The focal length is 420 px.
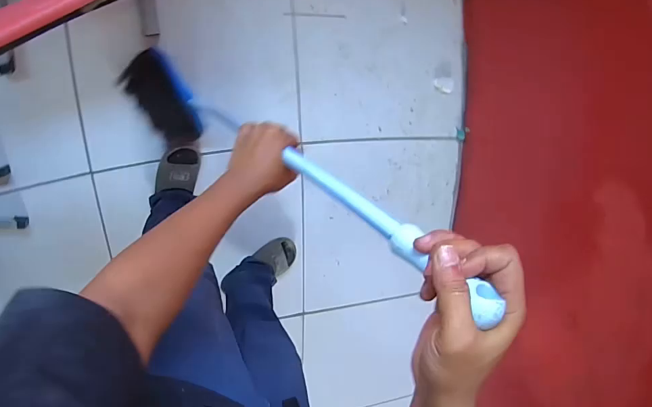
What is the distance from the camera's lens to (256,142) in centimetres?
51.2

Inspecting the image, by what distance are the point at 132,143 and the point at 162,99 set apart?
0.145 m

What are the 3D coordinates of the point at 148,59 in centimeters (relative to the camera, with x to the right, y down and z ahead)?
(-43.1, -39.4, 96.4)

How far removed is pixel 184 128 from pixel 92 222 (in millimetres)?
376

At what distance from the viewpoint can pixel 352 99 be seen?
122.3 centimetres

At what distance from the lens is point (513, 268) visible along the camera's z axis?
25.8 cm

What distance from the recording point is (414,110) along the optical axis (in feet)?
4.287

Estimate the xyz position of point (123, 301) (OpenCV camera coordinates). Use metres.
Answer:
(-0.162, 0.076, 0.300)

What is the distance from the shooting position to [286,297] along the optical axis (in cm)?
136.7

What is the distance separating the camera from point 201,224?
0.411 meters

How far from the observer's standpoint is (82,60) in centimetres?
90.5

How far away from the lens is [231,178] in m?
0.475

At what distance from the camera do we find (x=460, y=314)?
0.787 feet

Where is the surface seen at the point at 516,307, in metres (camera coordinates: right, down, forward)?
(0.132, 0.062, 0.256)

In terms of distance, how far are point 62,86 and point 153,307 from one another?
894mm
